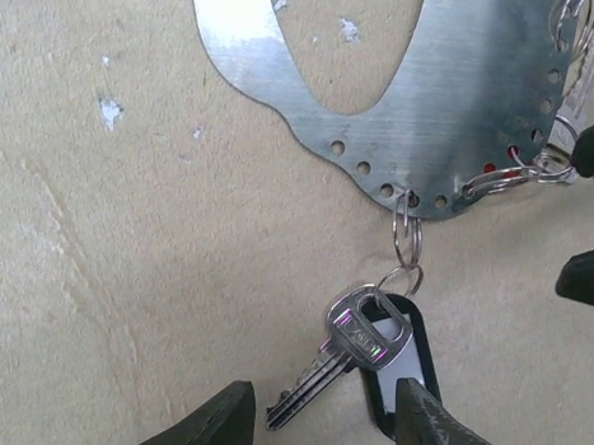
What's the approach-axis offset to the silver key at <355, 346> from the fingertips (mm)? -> about 20 millimetres
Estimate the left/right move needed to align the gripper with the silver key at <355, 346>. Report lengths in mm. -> 8 millimetres right
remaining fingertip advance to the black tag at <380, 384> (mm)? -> about 15 millimetres
